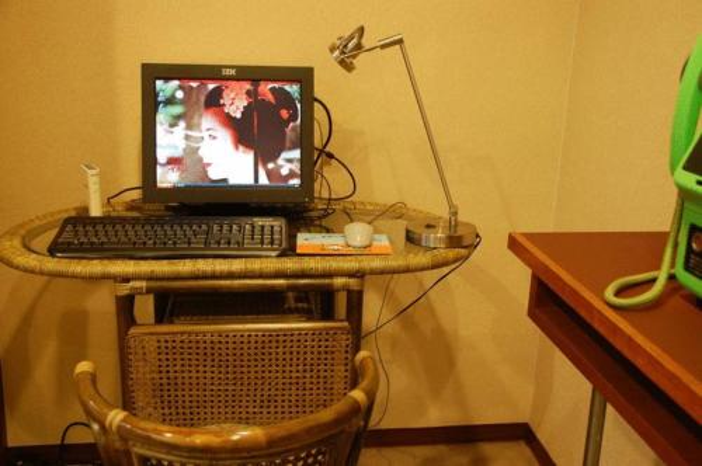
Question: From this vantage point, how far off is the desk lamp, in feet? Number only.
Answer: 6.6

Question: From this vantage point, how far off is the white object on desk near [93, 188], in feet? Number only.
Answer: 6.7

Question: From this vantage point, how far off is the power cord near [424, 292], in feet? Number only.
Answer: 8.2

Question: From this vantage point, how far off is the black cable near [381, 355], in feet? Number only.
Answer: 8.3

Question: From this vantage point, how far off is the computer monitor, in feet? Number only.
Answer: 6.8

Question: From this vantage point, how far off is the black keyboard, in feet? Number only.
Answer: 6.2

